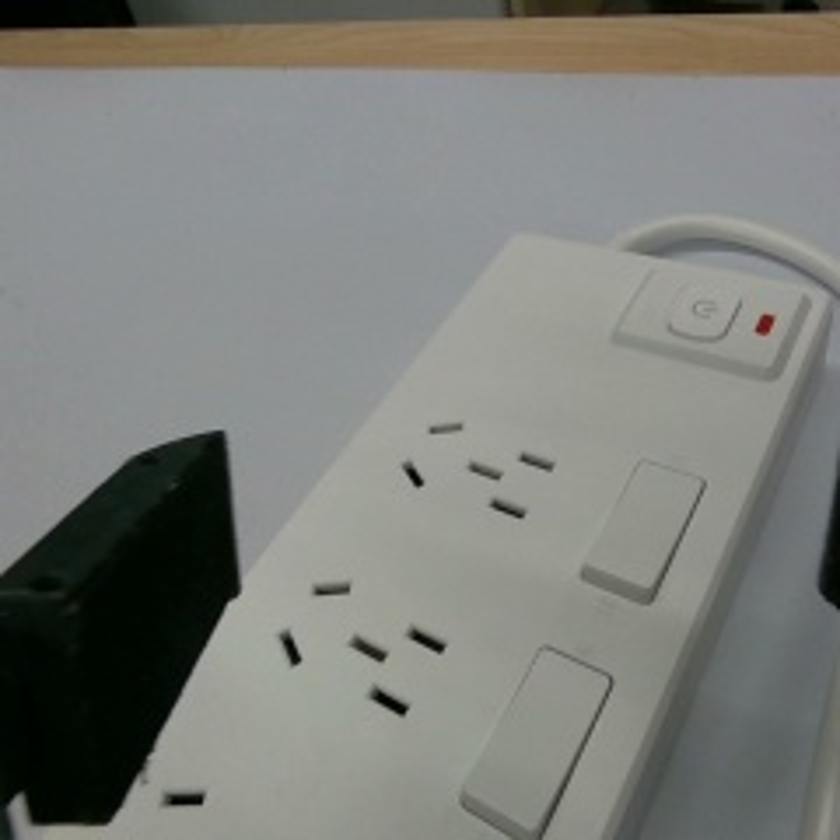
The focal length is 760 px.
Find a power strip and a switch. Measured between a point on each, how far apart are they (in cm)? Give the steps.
Power strip: at (442, 680), depth ≈ 13.3 cm
Switch: at (537, 743), depth ≈ 12.2 cm
Difference across the image ≈ 1.7 cm
Depth difference = 13.3 − 12.2 = 1.1 cm
Total distance = √(difference across the image² + depth difference²) = √(1.7² + 1.1²) = 2.0 cm
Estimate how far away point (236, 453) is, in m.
0.213
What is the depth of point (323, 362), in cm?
23.0
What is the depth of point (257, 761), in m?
0.130
